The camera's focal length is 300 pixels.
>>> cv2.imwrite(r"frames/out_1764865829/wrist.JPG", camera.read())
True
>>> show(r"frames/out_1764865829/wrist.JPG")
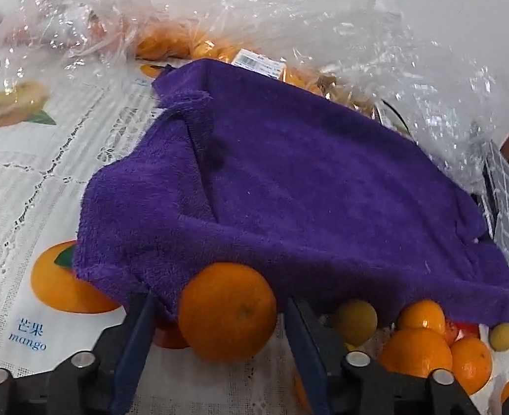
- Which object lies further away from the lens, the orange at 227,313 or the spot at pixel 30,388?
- I think the orange at 227,313.
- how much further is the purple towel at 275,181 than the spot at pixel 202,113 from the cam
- About 5.1 cm.
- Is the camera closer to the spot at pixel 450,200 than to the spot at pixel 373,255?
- no
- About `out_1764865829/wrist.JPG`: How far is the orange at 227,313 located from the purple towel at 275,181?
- Roughly 12.6 cm in a straight line.
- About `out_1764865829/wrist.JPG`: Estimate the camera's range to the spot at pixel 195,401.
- Somewhere near 10.0 cm.
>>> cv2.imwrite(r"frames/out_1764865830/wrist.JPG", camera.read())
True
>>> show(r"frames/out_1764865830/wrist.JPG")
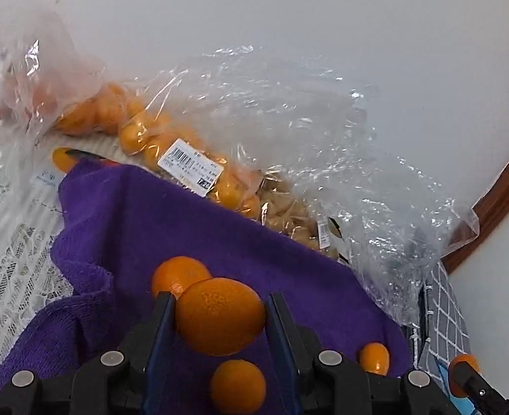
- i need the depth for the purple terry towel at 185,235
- The purple terry towel at 185,235 sits about 23.1 cm away.
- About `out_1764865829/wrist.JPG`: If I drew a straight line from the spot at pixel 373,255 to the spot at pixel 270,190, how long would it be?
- My estimate is 8.6 cm.
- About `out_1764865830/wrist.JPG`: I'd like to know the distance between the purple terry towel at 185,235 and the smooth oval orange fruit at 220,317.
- Best guess: 13.3 cm.
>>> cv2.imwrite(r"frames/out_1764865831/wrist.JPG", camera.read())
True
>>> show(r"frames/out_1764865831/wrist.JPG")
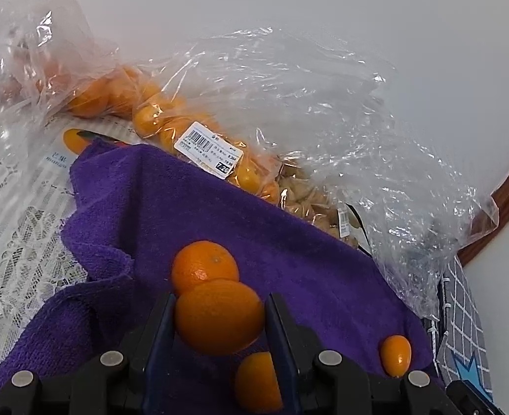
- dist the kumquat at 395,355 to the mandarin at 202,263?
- Close to 20.7 cm.
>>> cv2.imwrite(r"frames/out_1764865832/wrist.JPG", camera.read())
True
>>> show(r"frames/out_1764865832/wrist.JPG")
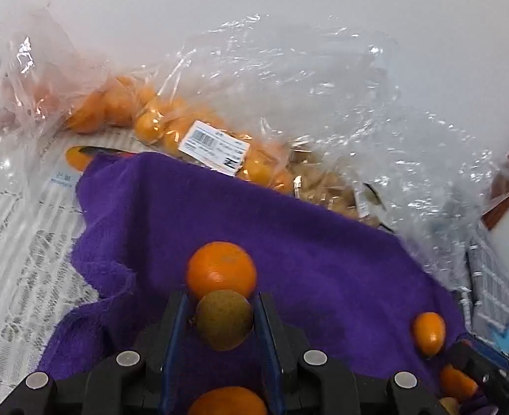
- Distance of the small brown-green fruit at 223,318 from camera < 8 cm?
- no
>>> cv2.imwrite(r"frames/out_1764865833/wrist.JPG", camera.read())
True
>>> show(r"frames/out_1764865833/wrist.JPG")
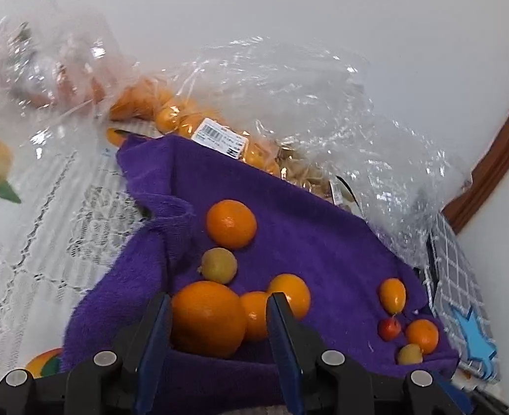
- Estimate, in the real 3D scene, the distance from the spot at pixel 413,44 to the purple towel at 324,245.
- 40.3 cm or so.
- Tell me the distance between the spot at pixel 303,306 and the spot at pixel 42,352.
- Roughly 16.4 cm.
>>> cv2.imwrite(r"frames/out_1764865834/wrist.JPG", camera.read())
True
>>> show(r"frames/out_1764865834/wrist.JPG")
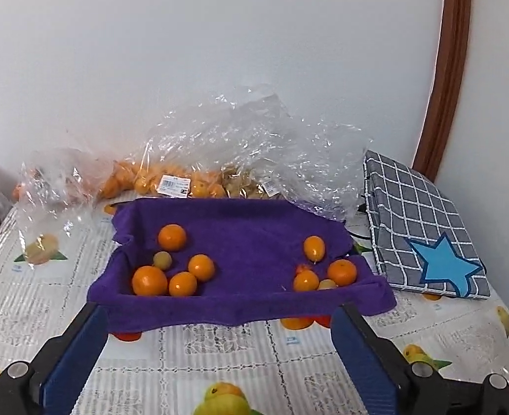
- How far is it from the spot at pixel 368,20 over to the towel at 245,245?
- I'd say 55.9 cm.
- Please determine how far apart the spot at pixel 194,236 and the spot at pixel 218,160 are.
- Somewhere around 18.3 cm.
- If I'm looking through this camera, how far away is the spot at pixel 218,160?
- Close to 57.6 cm.
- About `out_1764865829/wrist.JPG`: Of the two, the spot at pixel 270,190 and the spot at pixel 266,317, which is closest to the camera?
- Looks like the spot at pixel 266,317.
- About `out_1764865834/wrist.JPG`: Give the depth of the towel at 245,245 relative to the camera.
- That's 45.6 cm.
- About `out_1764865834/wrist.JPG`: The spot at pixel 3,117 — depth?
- Somewhere near 47.4 cm.
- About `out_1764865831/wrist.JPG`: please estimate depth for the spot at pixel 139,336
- I'd say 8.4 cm.
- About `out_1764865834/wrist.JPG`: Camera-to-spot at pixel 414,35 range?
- I'd say 58.5 cm.
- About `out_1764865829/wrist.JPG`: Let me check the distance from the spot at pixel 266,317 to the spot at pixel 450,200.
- I'd say 31.4 cm.
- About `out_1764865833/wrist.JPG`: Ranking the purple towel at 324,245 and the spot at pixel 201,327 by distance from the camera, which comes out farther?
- The purple towel at 324,245 is farther.
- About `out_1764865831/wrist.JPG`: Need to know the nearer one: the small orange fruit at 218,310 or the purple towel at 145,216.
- The closer one is the small orange fruit.
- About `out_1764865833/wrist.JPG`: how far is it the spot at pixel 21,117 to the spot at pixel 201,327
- The distance is about 20.8 cm.
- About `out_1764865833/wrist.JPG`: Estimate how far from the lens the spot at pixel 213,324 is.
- I'd say 13.9 cm.
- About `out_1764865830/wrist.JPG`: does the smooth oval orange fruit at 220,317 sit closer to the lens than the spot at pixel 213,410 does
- yes
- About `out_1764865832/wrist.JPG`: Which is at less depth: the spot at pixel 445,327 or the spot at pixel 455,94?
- The spot at pixel 445,327 sits closer.
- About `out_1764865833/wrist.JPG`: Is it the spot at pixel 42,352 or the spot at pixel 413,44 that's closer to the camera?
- Should be the spot at pixel 42,352.
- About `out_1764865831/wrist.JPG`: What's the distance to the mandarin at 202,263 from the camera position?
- It's about 16.3 cm away.
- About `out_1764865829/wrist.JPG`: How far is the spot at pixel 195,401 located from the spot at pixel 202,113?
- Best guess: 14.4 cm.
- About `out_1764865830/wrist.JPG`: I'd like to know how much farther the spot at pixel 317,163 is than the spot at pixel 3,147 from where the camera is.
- The gap is 20.8 cm.
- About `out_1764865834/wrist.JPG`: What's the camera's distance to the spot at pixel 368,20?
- 55.3 cm.
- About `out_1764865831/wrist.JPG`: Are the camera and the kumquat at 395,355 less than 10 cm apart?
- no
